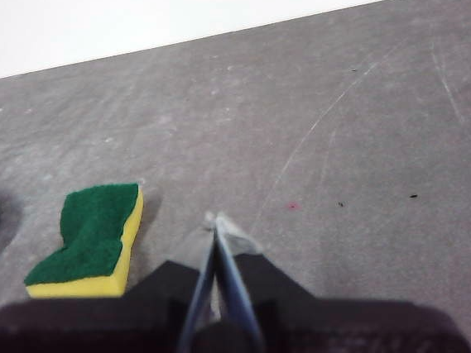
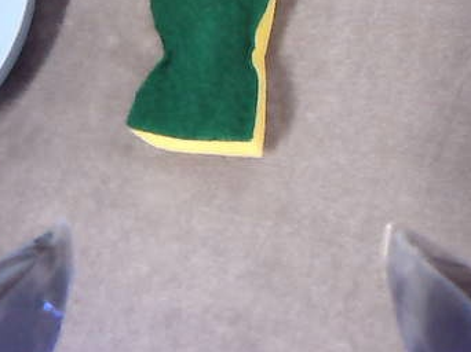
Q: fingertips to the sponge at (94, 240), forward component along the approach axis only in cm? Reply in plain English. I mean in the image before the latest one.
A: Something like 12.1 centimetres.
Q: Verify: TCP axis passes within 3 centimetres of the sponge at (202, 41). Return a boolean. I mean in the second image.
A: true
